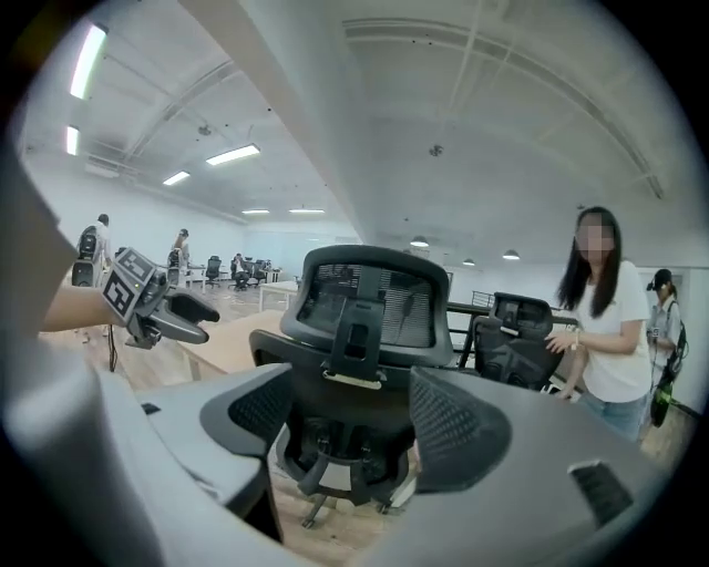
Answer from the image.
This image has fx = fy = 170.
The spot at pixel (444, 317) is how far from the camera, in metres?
0.30 meters.
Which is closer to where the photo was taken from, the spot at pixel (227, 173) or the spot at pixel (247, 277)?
The spot at pixel (227, 173).
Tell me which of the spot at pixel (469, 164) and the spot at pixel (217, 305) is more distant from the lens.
The spot at pixel (217, 305).
